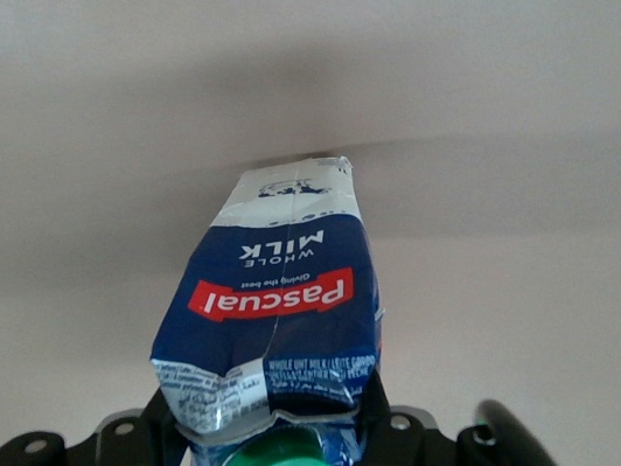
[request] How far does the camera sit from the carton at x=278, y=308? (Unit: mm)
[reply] 139 millimeters
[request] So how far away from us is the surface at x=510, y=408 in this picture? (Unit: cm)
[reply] 44.1 centimeters
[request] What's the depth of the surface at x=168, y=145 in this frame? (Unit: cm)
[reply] 34.5 centimeters
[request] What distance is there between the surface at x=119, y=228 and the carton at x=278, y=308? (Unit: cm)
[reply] 29.0 centimeters
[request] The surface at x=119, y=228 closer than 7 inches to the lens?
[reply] No
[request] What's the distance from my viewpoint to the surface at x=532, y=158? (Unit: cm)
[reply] 32.6 centimeters
